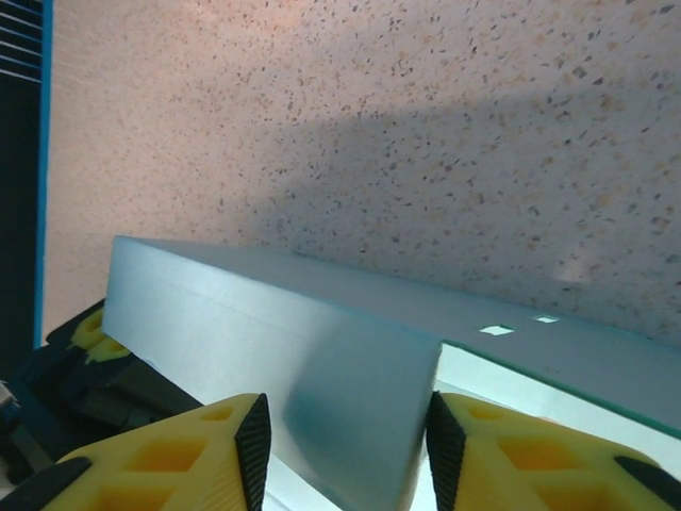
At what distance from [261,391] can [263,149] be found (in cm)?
18.9

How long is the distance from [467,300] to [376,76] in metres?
0.123

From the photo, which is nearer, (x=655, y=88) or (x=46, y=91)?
(x=655, y=88)

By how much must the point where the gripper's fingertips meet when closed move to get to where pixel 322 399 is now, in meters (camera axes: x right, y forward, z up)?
(-0.006, 0.001, 0.003)

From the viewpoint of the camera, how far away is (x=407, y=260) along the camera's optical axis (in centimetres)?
19.6

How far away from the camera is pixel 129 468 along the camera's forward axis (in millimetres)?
62

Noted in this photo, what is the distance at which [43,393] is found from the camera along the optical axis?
0.156 m

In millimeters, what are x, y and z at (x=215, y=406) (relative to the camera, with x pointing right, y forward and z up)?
(-25, 81, -29)

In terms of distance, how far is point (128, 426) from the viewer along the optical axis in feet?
0.529

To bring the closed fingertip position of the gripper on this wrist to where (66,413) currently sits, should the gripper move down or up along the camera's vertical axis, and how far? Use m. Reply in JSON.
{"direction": "down", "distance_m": 0.021}

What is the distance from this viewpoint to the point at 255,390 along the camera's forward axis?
0.355ft

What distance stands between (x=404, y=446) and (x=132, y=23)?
0.447 m

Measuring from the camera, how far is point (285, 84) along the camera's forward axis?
0.821 feet

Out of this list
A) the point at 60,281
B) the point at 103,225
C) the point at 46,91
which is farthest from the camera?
the point at 46,91

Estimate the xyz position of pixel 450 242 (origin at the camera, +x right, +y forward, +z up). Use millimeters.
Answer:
(47, 182, 8)

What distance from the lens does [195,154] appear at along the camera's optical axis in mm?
314

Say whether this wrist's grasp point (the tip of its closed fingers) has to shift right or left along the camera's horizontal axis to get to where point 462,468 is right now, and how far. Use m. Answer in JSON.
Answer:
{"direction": "right", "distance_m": 0.018}

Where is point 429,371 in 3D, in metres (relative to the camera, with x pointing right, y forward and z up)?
(0.017, 0.079, -0.021)

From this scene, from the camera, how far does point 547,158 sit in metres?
0.157

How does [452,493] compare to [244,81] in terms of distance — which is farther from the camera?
[244,81]

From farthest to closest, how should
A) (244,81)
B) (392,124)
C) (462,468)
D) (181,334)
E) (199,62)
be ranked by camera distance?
(199,62), (244,81), (392,124), (181,334), (462,468)

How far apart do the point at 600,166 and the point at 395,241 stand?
89 millimetres

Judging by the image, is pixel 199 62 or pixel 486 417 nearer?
pixel 486 417

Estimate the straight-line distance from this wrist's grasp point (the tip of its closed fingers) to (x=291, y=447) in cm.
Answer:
1.8

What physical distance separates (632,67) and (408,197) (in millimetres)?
95

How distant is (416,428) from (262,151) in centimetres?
21.9

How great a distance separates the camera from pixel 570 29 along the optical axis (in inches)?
6.00
